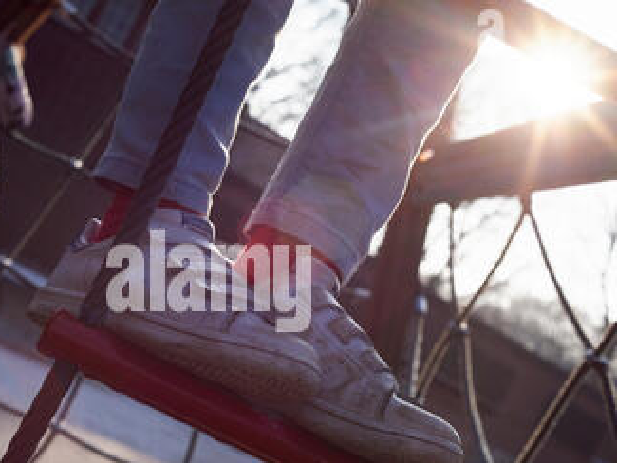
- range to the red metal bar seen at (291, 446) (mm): 688
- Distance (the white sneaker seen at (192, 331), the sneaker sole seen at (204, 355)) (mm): 19
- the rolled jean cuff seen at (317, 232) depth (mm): 823
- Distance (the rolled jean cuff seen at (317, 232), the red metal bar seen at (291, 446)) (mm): 204
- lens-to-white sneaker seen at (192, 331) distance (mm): 713
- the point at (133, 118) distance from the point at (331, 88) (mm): 164
